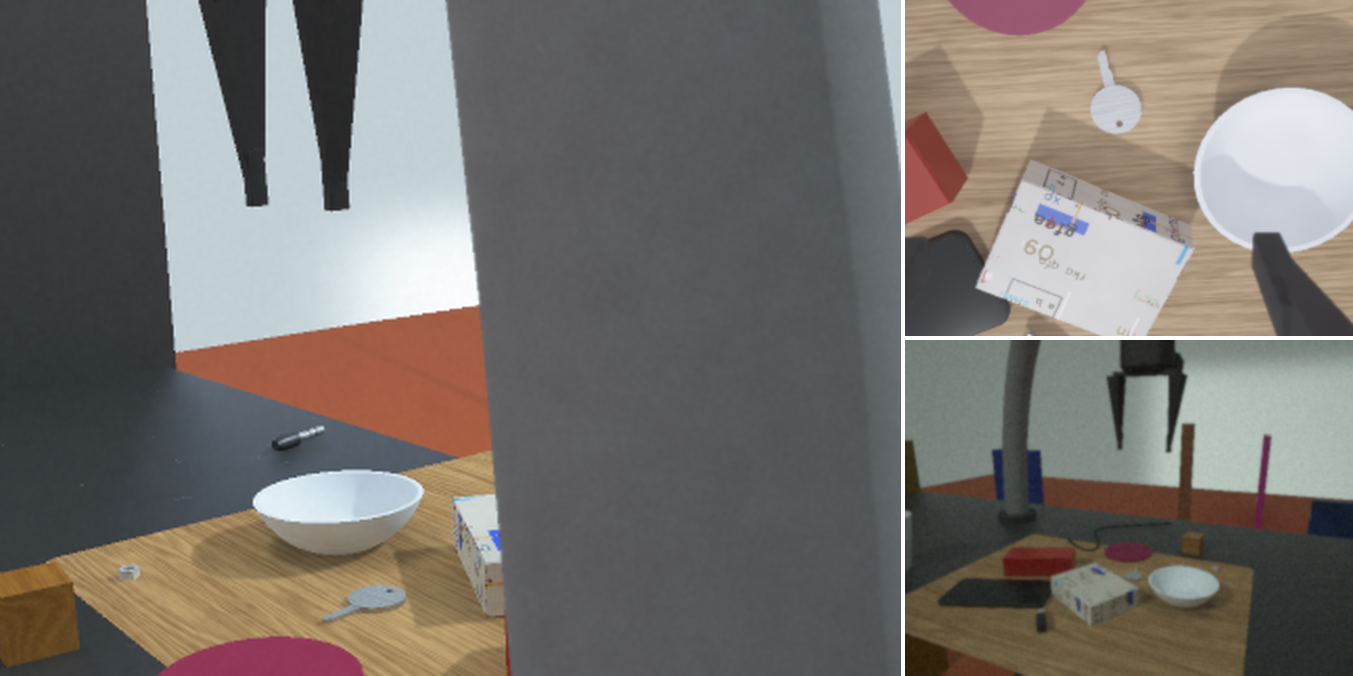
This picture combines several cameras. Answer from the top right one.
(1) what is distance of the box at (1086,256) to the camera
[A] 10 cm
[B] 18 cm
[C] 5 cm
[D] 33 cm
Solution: D
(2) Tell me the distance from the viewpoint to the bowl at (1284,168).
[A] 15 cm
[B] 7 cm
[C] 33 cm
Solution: C
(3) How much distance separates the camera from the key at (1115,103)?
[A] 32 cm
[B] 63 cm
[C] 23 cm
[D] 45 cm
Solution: A
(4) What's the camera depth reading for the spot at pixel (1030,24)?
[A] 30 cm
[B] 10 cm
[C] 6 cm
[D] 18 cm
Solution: A
